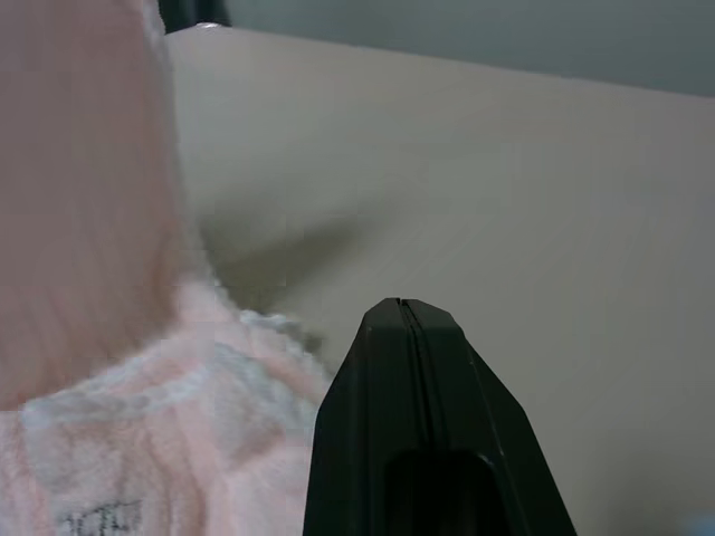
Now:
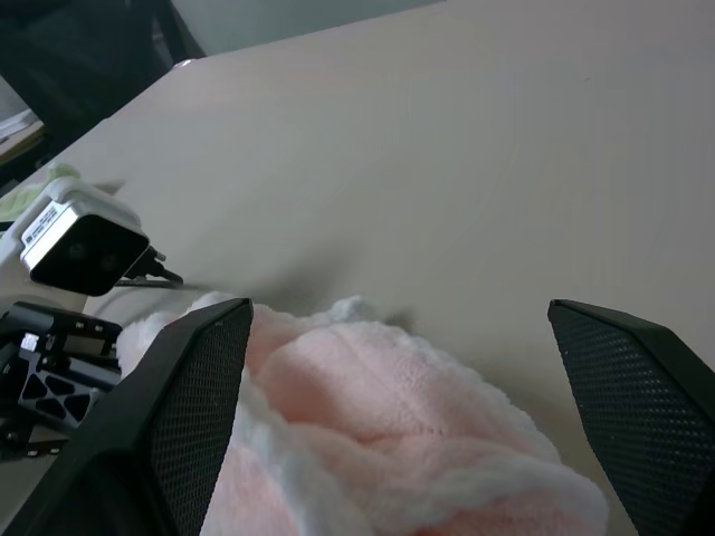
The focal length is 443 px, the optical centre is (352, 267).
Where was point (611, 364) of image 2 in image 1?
on the gripper
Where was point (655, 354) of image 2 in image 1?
on the gripper
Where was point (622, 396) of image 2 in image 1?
on the gripper
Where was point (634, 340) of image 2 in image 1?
on the gripper
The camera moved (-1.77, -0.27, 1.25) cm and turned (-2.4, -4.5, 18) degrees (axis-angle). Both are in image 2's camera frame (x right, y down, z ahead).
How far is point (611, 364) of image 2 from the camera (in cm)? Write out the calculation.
Same point in image 1: it moves with the camera, so can't triangulate
Depth ~ 7.8 cm
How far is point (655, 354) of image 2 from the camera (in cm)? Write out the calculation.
Same point in image 1: it moves with the camera, so can't triangulate
Depth ~ 6.9 cm
